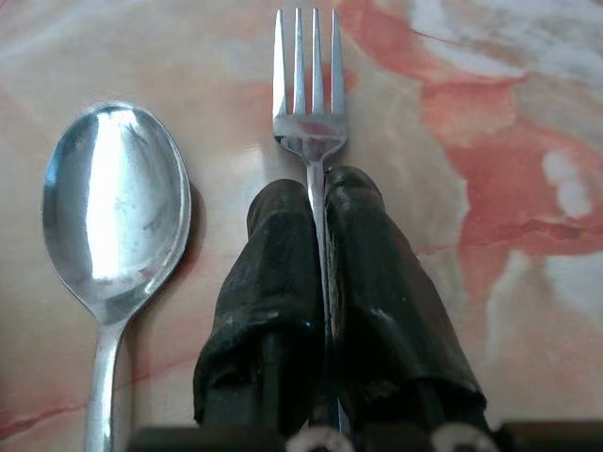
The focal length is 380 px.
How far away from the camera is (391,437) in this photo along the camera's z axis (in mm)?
78

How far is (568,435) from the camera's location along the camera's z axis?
2.89 inches

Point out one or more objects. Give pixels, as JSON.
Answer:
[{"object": "spoon", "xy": [113, 217]}, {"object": "fork", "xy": [313, 126]}]

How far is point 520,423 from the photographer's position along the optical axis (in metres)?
0.067

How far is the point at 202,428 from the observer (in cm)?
6.3

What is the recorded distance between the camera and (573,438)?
0.245ft
